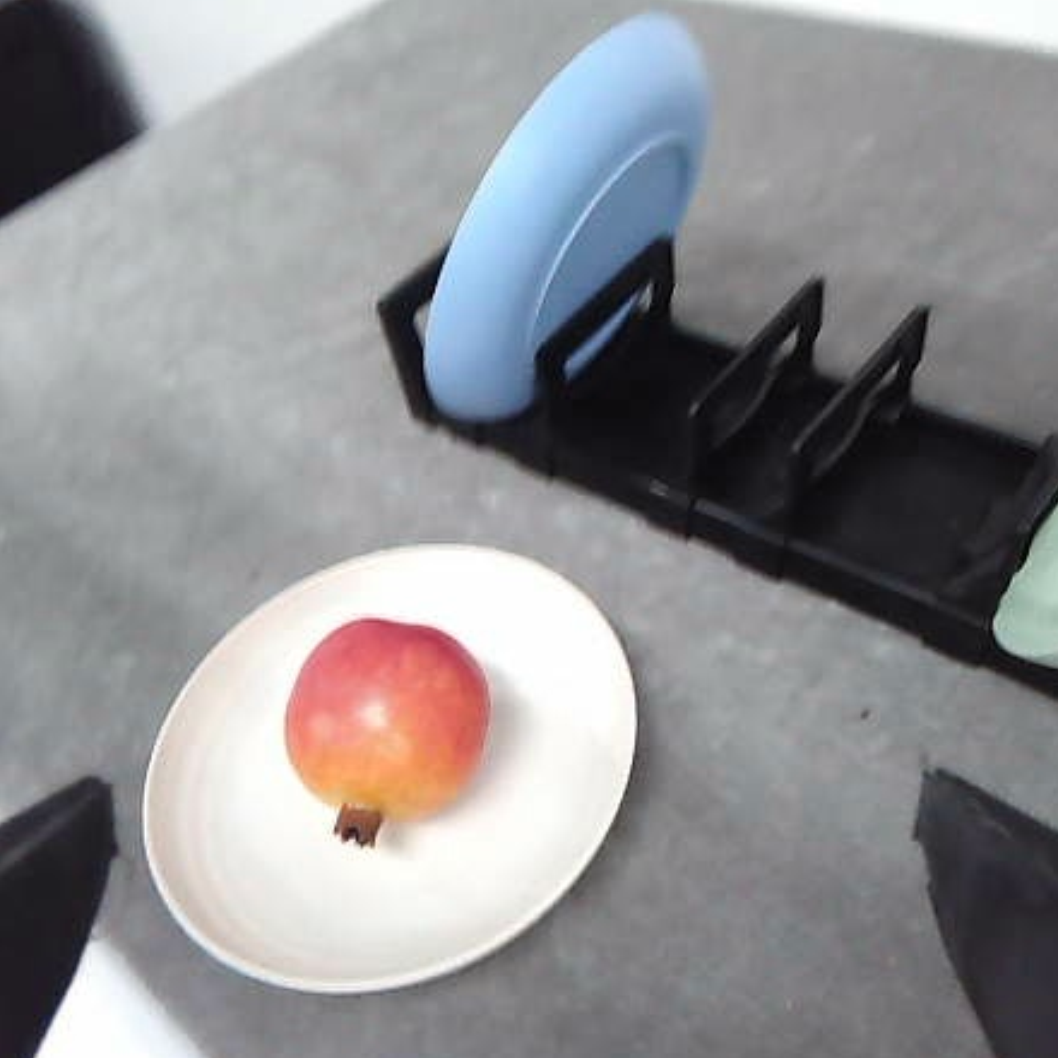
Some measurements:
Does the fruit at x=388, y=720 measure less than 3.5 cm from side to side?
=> nope
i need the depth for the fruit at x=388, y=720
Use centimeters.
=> 39.1
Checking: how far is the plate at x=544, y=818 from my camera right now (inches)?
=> 16.6
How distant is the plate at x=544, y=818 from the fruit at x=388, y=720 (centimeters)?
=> 7.8
